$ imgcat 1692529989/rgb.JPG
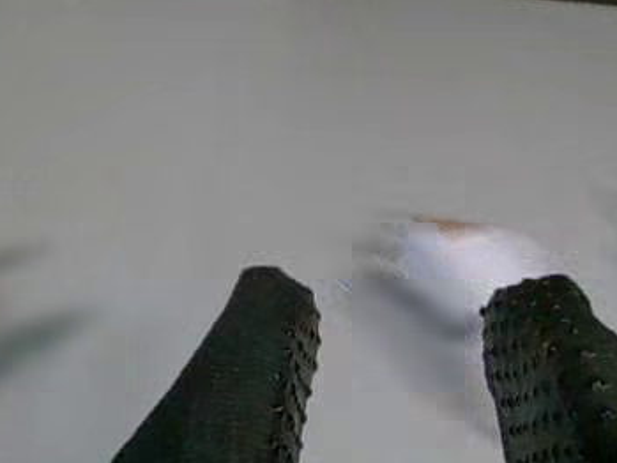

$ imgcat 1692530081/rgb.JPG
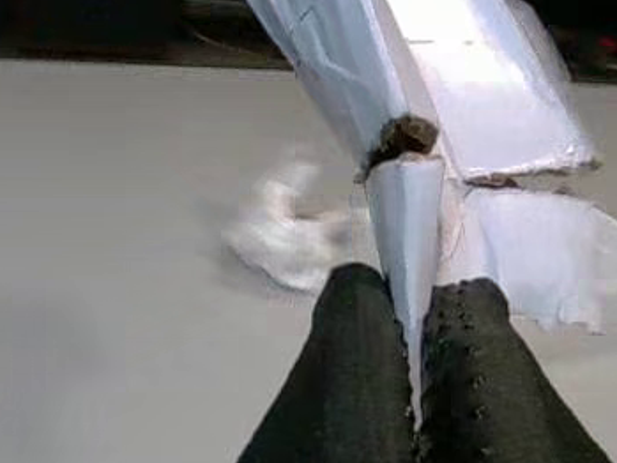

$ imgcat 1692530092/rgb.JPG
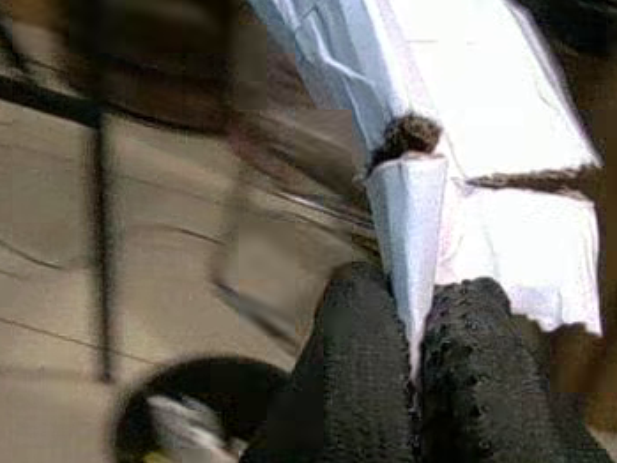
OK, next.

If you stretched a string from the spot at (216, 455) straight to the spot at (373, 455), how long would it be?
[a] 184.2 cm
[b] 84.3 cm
b
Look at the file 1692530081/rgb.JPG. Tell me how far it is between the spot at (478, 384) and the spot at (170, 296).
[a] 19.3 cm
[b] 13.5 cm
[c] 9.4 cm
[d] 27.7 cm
d
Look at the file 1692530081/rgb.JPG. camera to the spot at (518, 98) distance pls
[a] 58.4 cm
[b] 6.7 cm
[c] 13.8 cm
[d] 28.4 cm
c
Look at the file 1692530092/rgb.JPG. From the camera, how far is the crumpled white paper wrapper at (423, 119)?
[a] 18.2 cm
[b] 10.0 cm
b
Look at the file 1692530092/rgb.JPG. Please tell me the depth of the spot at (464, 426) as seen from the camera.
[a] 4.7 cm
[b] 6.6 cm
b
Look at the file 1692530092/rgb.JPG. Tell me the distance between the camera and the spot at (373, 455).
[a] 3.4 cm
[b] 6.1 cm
b
